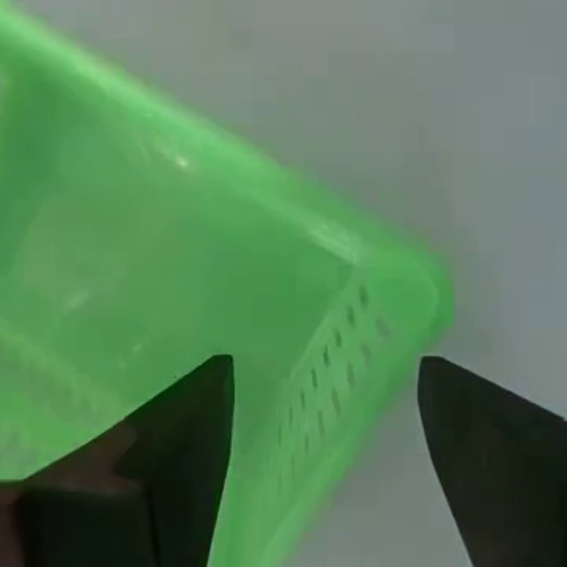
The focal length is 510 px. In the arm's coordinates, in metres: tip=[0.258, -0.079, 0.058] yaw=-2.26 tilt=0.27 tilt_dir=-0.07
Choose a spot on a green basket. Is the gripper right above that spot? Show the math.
Green basket: at (88, 270)
Where the gripper would land: (343, 318)
Gap right in the picture: about -0.094 m
Gap up in the picture: about 0.016 m
Picture right, in the arm's axes = (cos(yaw), sin(yaw)) = (cos(-2.26), sin(-2.26)) = (-0.636, -0.772)
Picture up, in the arm's axes = (-sin(yaw), cos(yaw)) = (0.772, -0.636)
Move = gap right * picture right + gap up * picture up = -0.094 * (-0.636, -0.772) + 0.016 * (0.772, -0.636) = (0.072, 0.062) m
New position = tip + move = (0.258, -0.079) + (0.072, 0.062) = (0.330, -0.017) m
Length of the move = sqrt(0.072^2 + 0.062^2) = 0.095 m
Lined up (within 0.02 m)? 0.095 >= 0.02, so no
